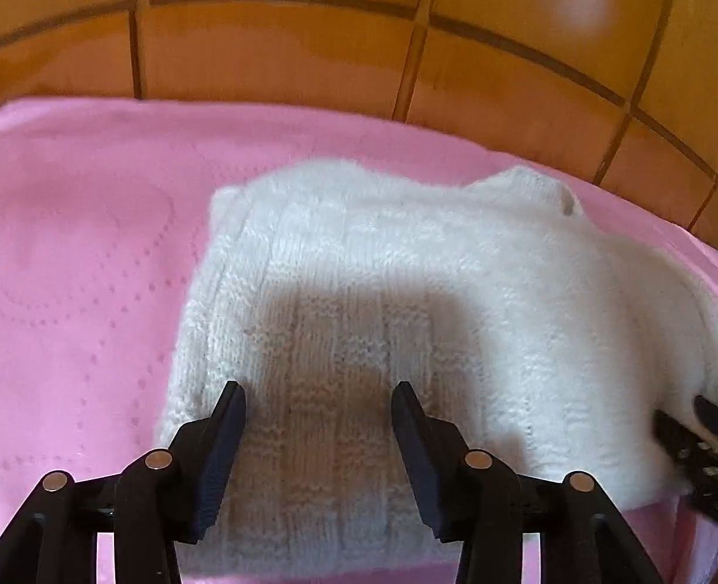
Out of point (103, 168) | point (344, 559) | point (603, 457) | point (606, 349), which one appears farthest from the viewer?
point (103, 168)

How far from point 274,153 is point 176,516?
1.028ft

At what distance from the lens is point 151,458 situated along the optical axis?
66mm

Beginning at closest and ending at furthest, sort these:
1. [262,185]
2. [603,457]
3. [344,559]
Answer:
[344,559], [603,457], [262,185]

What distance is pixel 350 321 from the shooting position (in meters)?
0.13

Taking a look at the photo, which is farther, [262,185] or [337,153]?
[337,153]

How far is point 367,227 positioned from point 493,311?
70 millimetres

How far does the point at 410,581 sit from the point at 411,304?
112mm

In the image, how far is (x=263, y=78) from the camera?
425 millimetres

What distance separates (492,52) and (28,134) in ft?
2.09

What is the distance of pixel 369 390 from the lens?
4.69 inches

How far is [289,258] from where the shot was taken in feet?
0.49

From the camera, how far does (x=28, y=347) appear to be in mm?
132

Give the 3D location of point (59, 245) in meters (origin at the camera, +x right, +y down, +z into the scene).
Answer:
(-0.199, -0.034, 0.183)

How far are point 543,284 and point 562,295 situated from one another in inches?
0.46

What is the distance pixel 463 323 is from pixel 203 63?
19.12 inches

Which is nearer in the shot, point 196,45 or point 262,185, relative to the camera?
point 262,185

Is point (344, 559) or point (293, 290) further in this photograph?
point (293, 290)

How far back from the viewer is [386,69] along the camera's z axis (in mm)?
429

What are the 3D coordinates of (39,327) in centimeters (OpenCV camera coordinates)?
(-17.2, 1.8, 14.2)

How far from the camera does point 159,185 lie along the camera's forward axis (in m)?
0.25

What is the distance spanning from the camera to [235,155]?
0.978 feet

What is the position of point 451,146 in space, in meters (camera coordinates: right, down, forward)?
(0.122, -0.186, 0.434)
